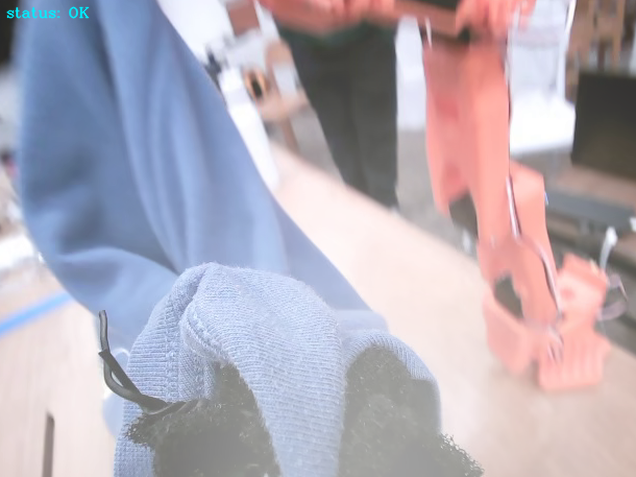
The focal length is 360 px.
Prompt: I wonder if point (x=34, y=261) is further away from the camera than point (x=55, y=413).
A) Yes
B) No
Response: A

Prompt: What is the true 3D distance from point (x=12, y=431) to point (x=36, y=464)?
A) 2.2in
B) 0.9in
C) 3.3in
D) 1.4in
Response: C

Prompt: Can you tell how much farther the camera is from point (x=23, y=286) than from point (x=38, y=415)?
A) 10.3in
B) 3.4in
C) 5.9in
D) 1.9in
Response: A

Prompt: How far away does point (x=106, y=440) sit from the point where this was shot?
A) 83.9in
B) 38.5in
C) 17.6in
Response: C

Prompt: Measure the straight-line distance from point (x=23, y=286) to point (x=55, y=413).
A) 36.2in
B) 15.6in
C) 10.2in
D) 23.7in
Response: B

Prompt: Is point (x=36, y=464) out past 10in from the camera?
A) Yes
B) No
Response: A

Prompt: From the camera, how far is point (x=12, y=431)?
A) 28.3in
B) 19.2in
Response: B

